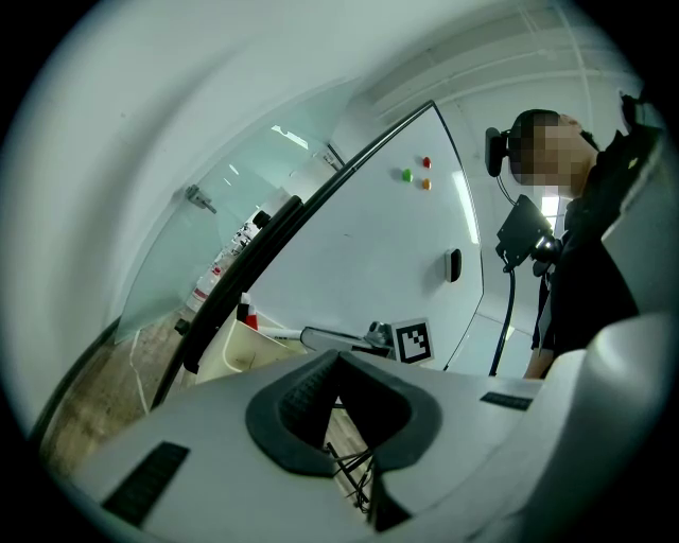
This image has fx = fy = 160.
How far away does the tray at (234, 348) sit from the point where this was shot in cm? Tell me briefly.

The tray at (234, 348) sits 16.4 centimeters from the camera.

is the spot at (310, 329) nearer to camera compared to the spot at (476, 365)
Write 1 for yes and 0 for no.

1

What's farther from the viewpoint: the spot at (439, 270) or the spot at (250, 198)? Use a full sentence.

When the spot at (439, 270) and the spot at (250, 198) are compared by camera distance, the farther is the spot at (250, 198).

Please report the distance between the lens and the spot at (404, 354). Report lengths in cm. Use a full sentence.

From the viewpoint of this photo, the spot at (404, 354) is 19.1 centimeters away.

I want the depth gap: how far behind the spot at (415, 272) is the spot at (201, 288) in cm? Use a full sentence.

Along the viewing axis, the spot at (201, 288) lies beyond the spot at (415, 272) by 83.3 centimeters.

